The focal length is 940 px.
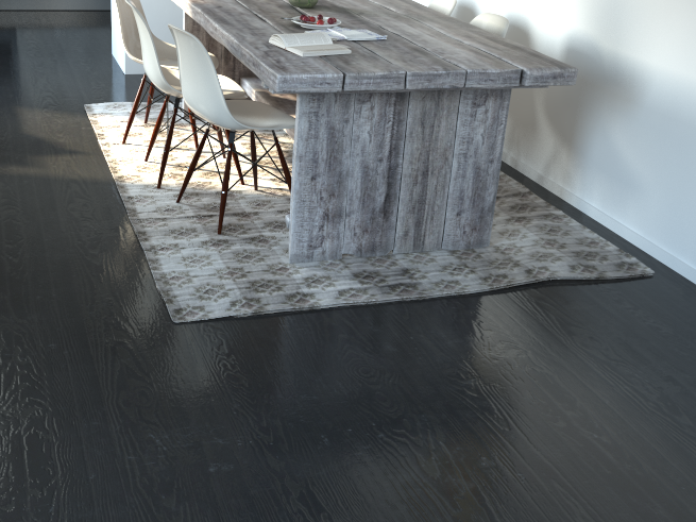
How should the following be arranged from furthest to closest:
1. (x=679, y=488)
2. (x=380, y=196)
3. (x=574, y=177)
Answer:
(x=574, y=177)
(x=380, y=196)
(x=679, y=488)

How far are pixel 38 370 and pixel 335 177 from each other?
1288 mm

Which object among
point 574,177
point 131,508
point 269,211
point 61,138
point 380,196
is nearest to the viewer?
point 131,508

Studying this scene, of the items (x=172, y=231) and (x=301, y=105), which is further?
(x=172, y=231)

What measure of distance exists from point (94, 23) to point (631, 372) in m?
5.82

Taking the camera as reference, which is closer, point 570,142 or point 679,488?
point 679,488

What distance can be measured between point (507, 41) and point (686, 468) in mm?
1866

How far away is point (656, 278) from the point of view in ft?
12.2

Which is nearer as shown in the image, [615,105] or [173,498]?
[173,498]

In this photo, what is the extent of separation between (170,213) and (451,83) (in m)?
1.35

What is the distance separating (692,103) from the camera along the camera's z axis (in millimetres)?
3622

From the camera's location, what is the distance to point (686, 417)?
281 centimetres

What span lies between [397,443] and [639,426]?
71 centimetres

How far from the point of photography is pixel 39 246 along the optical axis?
11.6 ft

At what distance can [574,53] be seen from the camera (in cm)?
428

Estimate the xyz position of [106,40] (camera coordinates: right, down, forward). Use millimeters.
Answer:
(-1811, -1653, 6938)

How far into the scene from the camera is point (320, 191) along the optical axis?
11.4 ft

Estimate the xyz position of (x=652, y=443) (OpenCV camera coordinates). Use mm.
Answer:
(837, 502, 2669)

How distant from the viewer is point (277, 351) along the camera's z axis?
2.96 m

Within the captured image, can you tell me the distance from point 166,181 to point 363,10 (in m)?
1.19

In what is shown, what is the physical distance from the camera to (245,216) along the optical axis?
3941mm

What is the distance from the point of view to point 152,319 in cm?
308

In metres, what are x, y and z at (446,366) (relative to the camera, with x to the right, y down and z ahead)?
(0.30, 0.33, 2.96)
